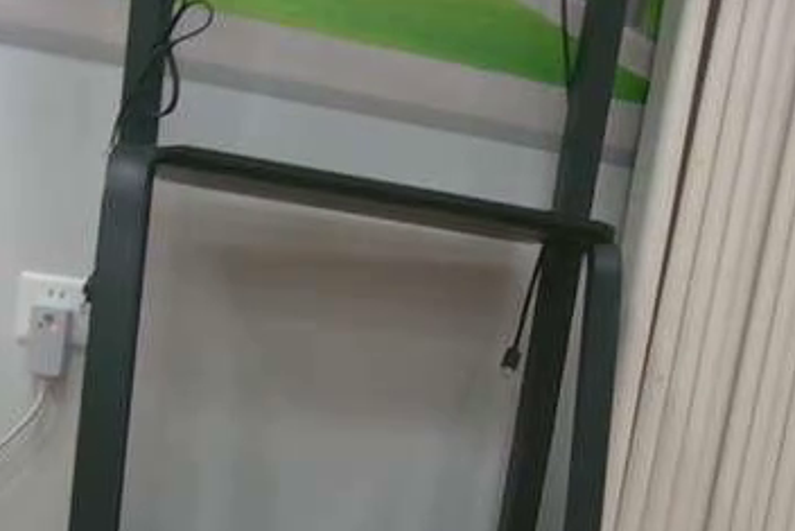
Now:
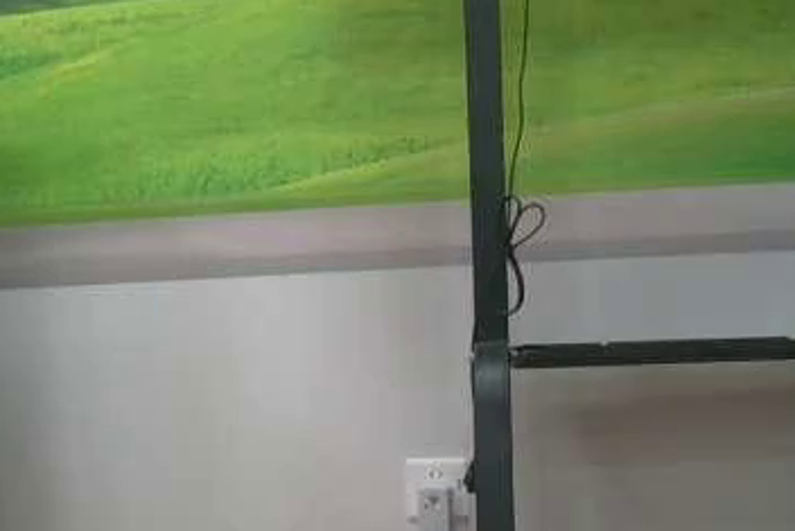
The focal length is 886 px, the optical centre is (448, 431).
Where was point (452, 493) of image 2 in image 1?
[73, 316]
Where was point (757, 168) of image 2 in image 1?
[436, 42]
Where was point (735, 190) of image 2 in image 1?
[411, 59]
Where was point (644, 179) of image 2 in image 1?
[325, 23]
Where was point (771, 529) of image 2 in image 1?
[397, 402]
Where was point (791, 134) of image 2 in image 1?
[472, 17]
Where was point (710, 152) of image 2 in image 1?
[393, 13]
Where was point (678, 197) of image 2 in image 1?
[356, 51]
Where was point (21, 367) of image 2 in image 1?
out of view
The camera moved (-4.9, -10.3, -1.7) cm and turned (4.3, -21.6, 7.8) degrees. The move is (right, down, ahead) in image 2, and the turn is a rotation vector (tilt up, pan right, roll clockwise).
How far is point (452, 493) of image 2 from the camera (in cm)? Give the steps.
In image 1: (73, 316)
Lens distortion: small
Corrected for the turn = (73, 316) rotated by (-4.3, 21.6, -7.8) degrees = (421, 416)
Shift in y = 416 − 493 = -77 px
Pixels from centre = 416 − 431 = -15 px
Depth = (focal length × move down − pixels from centre × move ahead) / shift = (886 × (-10.3) − (-15) × (-1.7)) / (-77) = (-9125.8 − 25.5) / (-77) = -9151.3 / (-77) = 118.8 cm
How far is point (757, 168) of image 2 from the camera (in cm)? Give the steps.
In image 1: (436, 42)
Lens distortion: small
Corrected for the turn = (436, 42) rotated by (-4.3, 21.6, -7.8) degrees = (727, 82)
Shift in y = 82 − 168 = -86 px
Pixels from centre = 82 − 431 = -349 px
Depth = (focal length × move down − pixels from centre × move ahead) / shift = (886 × (-10.3) − (-349) × (-1.7)) / (-86) = (-9125.8 − 593.3) / (-86) = -9719.1 / (-86) = 113.0 cm
